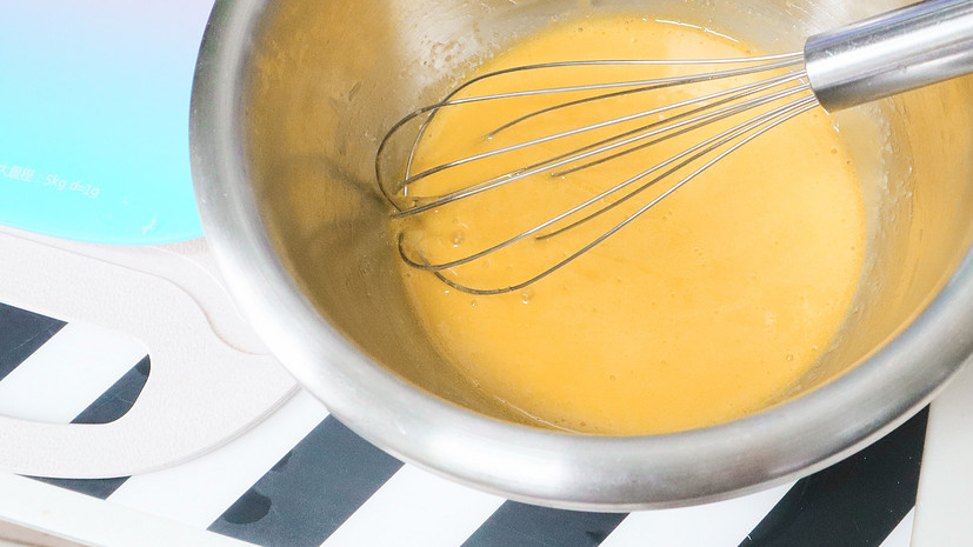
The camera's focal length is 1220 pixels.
Q: Give me the width of the wire whisk seen at <605, 146>, please.
(1) 9.6 cm (2) 37.5 cm (3) 18.9 cm (4) 4.8 cm
A: (4)
Q: Camera distance of the wire whisk seen at <605, 146>?
(1) 33.8 cm (2) 64.7 cm
A: (1)
